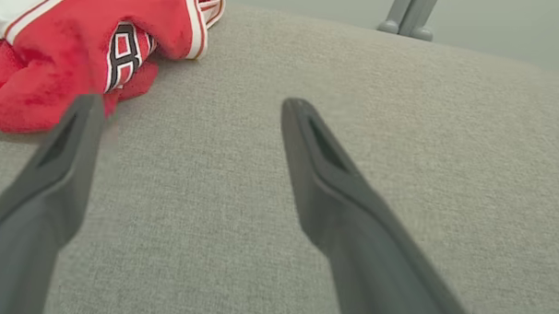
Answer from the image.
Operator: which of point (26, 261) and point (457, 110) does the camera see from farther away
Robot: Point (457, 110).
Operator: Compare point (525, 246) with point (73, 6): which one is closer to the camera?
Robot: Point (73, 6).
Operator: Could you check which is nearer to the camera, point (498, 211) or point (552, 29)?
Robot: Point (498, 211).
